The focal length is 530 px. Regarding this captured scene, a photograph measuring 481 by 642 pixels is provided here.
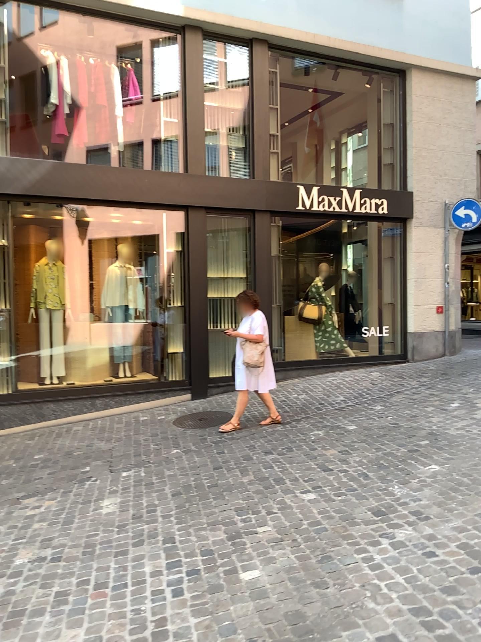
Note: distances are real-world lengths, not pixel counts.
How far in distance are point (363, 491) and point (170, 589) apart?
1.60 meters

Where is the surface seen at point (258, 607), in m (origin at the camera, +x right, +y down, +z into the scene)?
(0.08, 1.35, 2.52)

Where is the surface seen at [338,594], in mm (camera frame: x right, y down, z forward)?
(461, 1311, 2545)

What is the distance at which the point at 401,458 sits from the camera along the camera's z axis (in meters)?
4.34

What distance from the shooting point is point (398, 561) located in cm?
277

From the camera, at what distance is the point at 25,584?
301 cm

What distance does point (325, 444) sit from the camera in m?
5.00

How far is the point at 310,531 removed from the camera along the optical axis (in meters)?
3.26

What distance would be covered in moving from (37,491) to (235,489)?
1770 millimetres

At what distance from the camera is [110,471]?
4906mm

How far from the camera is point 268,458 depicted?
475 centimetres

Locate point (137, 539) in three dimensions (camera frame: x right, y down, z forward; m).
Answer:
(-0.67, 1.41, 3.43)

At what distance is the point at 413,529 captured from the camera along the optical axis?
311 cm

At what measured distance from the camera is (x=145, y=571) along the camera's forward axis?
298 cm
